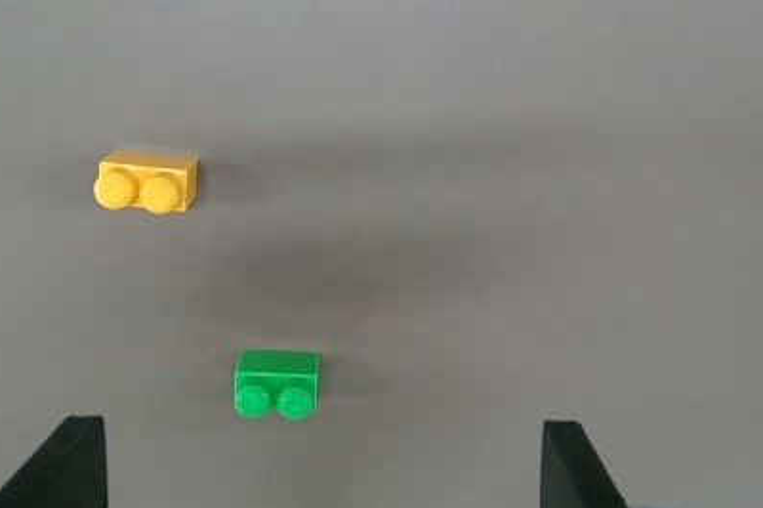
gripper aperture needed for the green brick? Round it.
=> About 0.06 metres.
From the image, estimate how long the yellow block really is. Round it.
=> About 0.07 metres.
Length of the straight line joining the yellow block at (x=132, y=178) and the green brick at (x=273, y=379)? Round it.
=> About 0.18 metres.
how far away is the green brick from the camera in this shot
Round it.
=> About 0.56 metres.
